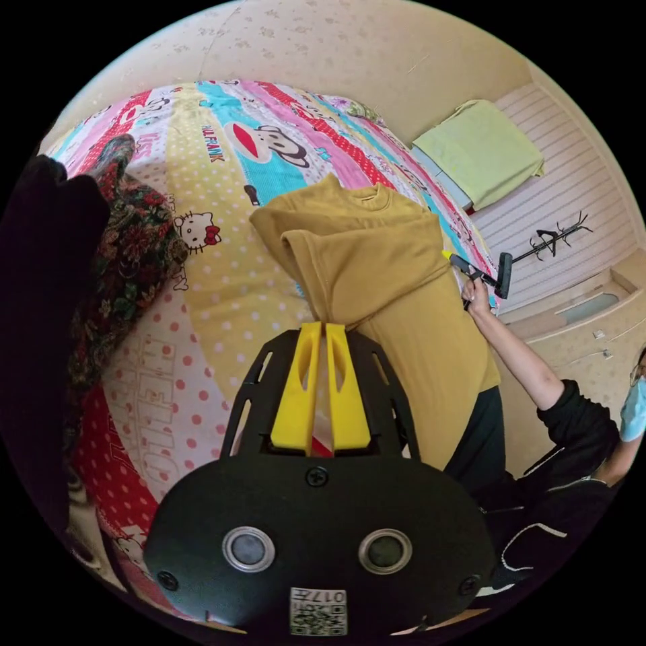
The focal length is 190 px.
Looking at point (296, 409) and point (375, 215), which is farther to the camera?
point (375, 215)

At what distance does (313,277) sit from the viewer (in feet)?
0.683

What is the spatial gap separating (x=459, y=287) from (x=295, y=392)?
60.4cm

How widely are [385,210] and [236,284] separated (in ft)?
1.307

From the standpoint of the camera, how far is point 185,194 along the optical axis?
172mm

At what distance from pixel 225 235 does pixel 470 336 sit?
54.5cm

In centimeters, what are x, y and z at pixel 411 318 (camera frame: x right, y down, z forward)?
(14.9, -1.8, 30.6)

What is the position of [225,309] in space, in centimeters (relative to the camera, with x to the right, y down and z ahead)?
(-9.9, -1.9, 17.2)

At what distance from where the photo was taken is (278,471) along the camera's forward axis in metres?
0.046

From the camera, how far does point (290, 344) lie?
10.3cm

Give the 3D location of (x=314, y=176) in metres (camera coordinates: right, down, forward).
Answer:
(-0.022, -0.316, 0.318)

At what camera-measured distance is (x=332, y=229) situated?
0.256m

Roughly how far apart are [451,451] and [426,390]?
0.163 m

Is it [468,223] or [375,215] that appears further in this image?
[468,223]

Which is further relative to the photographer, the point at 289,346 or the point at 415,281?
the point at 415,281

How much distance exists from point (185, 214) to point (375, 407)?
275 millimetres

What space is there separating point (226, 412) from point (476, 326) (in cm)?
59.4

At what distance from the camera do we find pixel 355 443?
0.199 feet

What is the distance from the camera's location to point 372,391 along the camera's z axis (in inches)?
3.14

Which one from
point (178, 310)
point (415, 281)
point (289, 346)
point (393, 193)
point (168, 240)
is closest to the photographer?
point (289, 346)

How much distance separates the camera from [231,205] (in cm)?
20.6

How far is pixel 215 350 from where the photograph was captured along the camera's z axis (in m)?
0.158

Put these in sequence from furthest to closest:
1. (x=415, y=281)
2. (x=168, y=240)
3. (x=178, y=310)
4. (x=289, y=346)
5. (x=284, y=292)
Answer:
(x=415, y=281)
(x=284, y=292)
(x=178, y=310)
(x=168, y=240)
(x=289, y=346)
